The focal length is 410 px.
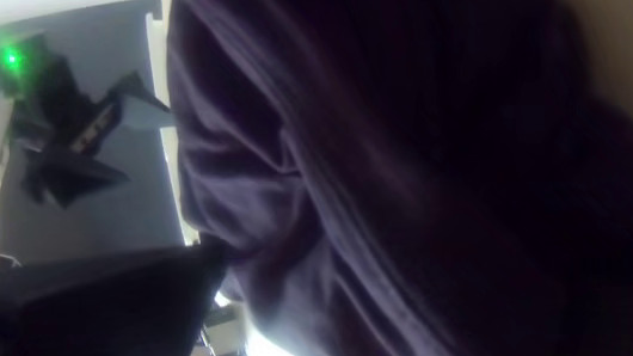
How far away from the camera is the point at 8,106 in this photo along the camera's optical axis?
0.322 m

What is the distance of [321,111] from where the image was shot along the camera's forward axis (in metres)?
0.079

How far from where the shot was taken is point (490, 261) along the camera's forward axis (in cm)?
6.8

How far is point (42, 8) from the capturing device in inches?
53.19

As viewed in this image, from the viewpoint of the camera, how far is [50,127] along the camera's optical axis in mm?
305

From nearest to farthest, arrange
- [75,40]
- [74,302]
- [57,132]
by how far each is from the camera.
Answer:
[74,302], [57,132], [75,40]

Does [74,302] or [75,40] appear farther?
[75,40]

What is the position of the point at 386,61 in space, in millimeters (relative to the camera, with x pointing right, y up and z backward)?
(14, 23, -78)

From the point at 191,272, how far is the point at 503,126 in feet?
0.254

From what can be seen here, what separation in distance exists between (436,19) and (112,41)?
1.849 m

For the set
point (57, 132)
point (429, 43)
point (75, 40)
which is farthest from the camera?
point (75, 40)

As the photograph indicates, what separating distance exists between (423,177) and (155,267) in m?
0.057

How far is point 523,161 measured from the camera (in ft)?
0.251

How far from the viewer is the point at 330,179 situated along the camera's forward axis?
0.080 meters

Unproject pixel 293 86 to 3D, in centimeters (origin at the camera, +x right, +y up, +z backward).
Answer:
(-0.5, 1.8, -8.0)

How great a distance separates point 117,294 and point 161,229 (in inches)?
66.14

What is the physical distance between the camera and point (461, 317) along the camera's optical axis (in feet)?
0.221

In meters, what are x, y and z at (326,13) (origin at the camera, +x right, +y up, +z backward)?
(0.002, 0.033, -0.077)

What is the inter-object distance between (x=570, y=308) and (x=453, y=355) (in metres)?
0.023

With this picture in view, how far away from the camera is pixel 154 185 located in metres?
1.580

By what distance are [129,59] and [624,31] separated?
6.091 feet

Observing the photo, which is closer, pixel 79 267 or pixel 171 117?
pixel 79 267

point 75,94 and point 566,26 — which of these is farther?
point 75,94
